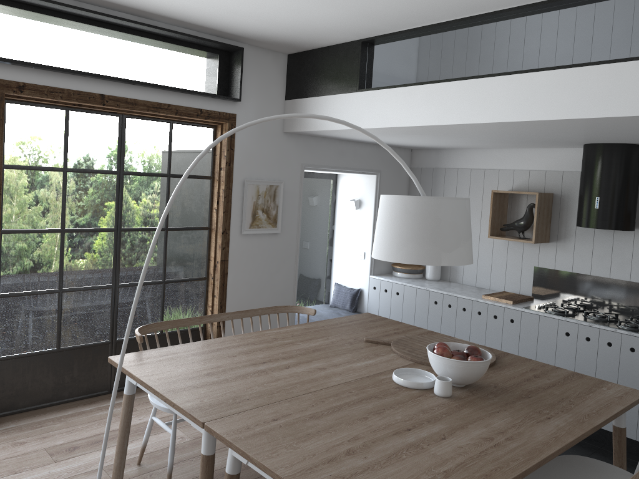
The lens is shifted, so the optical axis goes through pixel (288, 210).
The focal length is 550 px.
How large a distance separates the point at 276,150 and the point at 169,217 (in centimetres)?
115

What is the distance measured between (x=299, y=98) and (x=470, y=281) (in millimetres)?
2598

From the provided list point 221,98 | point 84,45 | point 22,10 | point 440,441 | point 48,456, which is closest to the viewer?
point 440,441

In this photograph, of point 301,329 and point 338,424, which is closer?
point 338,424

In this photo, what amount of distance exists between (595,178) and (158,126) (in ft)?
11.4

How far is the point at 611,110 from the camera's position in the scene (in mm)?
2932

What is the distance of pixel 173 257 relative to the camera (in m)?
4.52

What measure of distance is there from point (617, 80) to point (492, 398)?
178 centimetres

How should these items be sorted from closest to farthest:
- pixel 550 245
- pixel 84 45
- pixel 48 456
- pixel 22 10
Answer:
pixel 48 456
pixel 22 10
pixel 84 45
pixel 550 245

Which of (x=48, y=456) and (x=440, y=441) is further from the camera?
(x=48, y=456)

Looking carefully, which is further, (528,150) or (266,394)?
(528,150)

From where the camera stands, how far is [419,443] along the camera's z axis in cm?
209

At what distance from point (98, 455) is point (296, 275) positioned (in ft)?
7.91

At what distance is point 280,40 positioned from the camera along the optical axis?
4.48m

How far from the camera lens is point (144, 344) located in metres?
4.41

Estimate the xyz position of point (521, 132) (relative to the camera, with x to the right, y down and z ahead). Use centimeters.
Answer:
(166, -55, 391)

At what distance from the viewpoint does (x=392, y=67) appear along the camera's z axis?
415 cm

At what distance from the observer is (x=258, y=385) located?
2.59m

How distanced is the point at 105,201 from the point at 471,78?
2715mm

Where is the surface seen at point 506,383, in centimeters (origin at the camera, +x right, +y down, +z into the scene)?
(111, 88, 280)

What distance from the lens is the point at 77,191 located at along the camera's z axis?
397cm

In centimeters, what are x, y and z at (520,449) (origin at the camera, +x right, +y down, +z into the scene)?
(88, 91, 208)

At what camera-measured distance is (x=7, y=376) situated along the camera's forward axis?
3.76 meters
